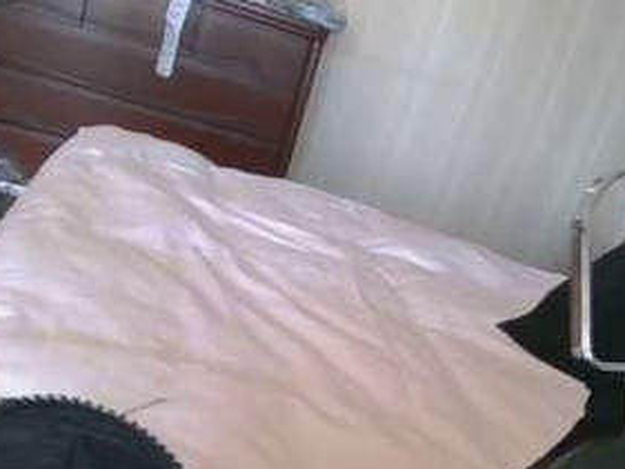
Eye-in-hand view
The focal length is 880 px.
Input: How far away from the viewer does the spot at (x=385, y=323) sit?
Output: 1.03 meters.
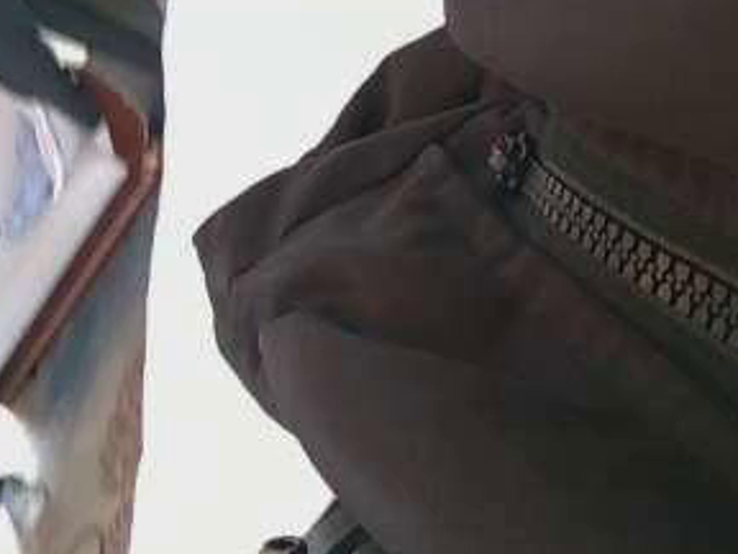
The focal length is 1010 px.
Input: How far away from the viewer does the spot at (x=83, y=96) sit?
Output: 2.86 meters.
